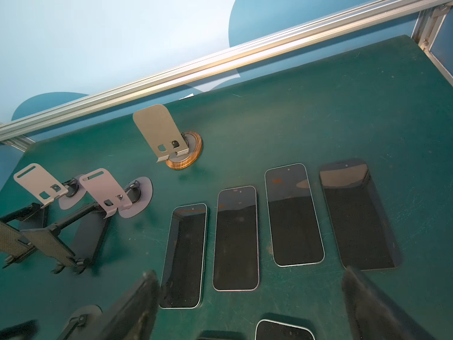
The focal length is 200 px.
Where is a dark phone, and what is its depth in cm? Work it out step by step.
Location: (367, 247)
Endpoints: (332, 225), (383, 208)
Apparent size = √((383 − 332)² + (225 − 208)²) = 54 px
True size ≈ 7.2 cm
Distance = focal length × true size ÷ apparent size = 200 × 7.2 ÷ 54 = 26.7 cm
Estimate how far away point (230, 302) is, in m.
0.278
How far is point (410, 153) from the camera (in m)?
0.308
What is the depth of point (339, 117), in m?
0.377
